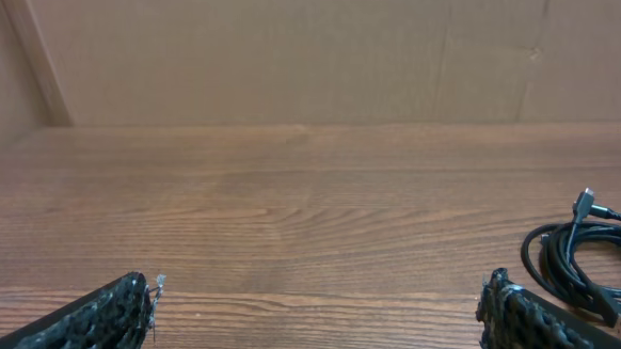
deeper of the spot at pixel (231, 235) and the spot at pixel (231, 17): spot at pixel (231, 17)
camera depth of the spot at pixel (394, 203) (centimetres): 40.6
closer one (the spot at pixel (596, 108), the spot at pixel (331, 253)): spot at pixel (331, 253)
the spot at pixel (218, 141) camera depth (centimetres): 57.8
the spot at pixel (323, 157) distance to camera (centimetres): 51.1
